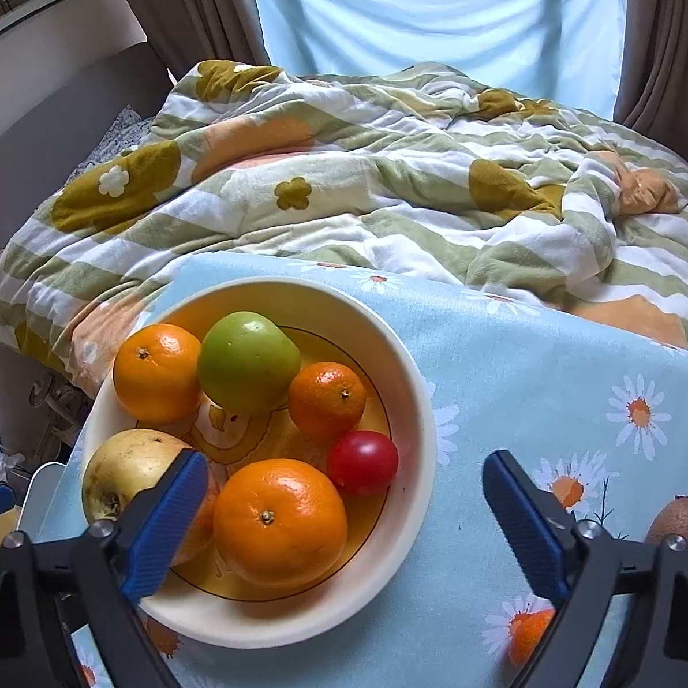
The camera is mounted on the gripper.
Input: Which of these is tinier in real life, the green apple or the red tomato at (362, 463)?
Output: red tomato
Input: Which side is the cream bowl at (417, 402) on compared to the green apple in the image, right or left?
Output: right
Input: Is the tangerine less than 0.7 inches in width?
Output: No.
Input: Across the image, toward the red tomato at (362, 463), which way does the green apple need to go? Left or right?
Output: right
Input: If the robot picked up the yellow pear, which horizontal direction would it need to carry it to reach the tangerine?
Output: right
